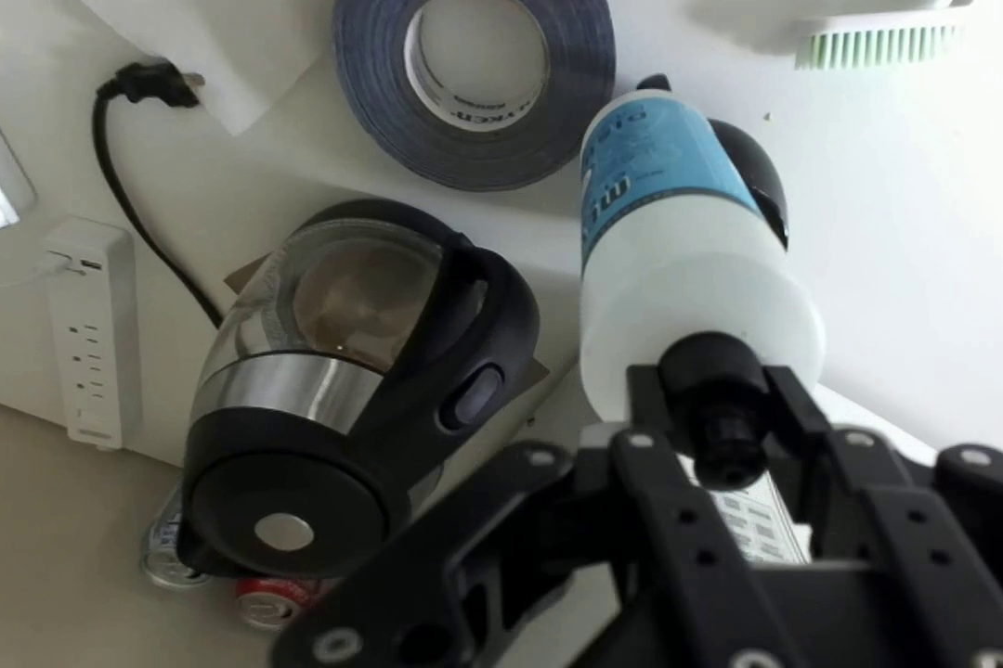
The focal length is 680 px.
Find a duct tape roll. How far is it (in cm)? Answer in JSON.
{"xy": [485, 140], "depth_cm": 39.9}
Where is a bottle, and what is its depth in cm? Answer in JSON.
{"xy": [686, 276], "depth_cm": 17.3}
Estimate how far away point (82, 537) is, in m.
0.54
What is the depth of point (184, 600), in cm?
55.2
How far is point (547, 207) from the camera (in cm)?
47.4
